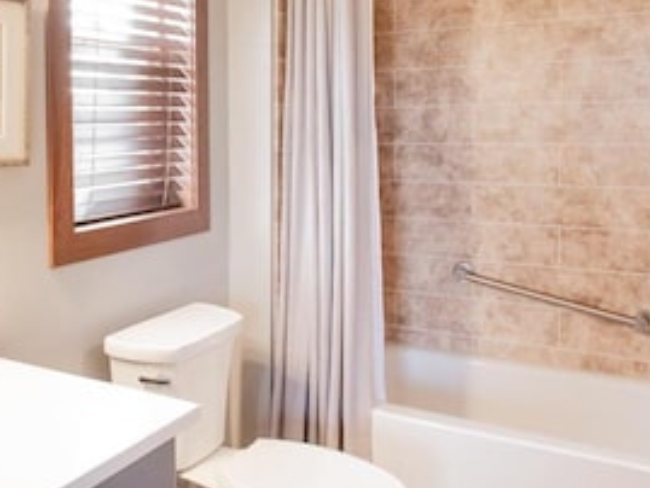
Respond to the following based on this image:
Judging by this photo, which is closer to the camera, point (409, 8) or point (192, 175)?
point (192, 175)

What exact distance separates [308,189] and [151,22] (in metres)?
0.73

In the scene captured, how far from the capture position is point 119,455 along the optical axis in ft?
3.76

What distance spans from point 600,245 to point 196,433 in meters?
1.69

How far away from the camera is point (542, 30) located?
295cm

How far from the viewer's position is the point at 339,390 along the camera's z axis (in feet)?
8.32

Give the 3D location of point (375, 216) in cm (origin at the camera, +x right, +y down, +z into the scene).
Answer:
(15, -9, 251)

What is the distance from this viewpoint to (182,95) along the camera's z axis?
2279 millimetres

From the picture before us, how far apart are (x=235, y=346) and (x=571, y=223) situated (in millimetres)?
1429

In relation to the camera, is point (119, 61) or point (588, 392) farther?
point (588, 392)

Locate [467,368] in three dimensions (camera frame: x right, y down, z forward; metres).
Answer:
(0.52, 0.46, 3.17)

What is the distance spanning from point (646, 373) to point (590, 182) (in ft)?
2.25

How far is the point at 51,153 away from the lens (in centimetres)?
173

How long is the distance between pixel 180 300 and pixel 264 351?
433mm

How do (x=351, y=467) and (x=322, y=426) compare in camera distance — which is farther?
(x=322, y=426)

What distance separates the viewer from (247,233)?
256cm

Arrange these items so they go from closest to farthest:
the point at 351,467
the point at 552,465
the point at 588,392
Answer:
the point at 351,467 → the point at 552,465 → the point at 588,392

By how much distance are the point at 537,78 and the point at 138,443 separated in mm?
2278

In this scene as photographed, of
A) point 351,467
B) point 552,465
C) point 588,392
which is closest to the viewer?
point 351,467

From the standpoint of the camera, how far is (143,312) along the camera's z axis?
2137 mm

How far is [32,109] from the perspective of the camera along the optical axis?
5.45 feet

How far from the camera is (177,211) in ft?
7.41

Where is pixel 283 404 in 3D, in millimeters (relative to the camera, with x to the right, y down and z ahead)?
(-151, 523, 2591)
